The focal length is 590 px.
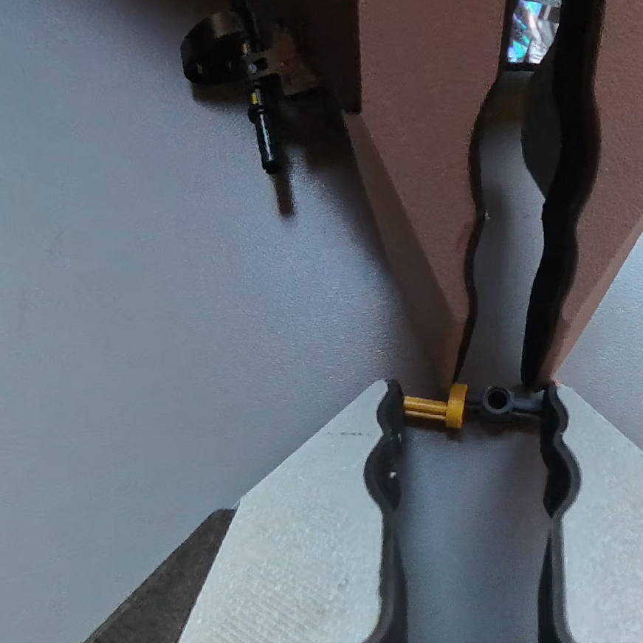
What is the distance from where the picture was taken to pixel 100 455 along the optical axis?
16.2cm

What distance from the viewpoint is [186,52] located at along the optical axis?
201 millimetres

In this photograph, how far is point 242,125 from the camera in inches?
7.81

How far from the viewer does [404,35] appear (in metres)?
0.108

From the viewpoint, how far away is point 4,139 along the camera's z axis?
210mm

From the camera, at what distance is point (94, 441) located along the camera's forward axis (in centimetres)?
16.4

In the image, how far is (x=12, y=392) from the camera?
6.86 inches

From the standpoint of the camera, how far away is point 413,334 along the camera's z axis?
0.160 meters
